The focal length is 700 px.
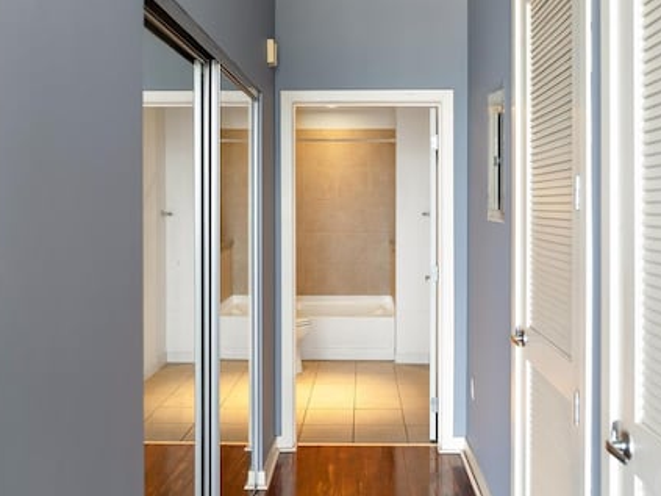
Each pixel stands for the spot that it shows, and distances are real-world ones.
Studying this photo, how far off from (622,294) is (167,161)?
48.1 inches

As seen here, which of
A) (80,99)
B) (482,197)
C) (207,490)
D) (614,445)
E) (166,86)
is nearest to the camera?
(80,99)

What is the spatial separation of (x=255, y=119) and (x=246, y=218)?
1.81 feet

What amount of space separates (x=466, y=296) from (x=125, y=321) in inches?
110

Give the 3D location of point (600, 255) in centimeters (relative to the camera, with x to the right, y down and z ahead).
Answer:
(65, 2, 167)

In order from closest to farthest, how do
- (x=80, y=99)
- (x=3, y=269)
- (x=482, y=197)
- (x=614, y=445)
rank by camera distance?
(x=3, y=269) < (x=80, y=99) < (x=614, y=445) < (x=482, y=197)

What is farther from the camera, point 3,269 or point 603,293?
point 603,293

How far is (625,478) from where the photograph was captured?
1.56 meters

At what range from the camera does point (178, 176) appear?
6.69 feet

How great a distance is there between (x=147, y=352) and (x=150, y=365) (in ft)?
0.18

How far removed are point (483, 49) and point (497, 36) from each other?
0.39m

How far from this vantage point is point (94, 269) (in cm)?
130

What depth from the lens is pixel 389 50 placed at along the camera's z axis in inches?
159

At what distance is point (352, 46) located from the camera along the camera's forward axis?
4.05 m

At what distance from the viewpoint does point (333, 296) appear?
7.13 metres

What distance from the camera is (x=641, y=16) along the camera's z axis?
56.5 inches

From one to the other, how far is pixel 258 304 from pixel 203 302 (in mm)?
1158

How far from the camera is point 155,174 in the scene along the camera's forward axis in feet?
5.94

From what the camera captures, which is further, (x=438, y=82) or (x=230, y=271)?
(x=438, y=82)

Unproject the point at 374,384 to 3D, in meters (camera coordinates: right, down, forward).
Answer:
(0.35, 1.09, 5.64)

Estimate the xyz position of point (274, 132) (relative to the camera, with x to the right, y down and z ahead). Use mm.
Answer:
(-321, -663, 4013)

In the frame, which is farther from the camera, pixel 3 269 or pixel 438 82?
pixel 438 82

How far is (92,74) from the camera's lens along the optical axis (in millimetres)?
1287
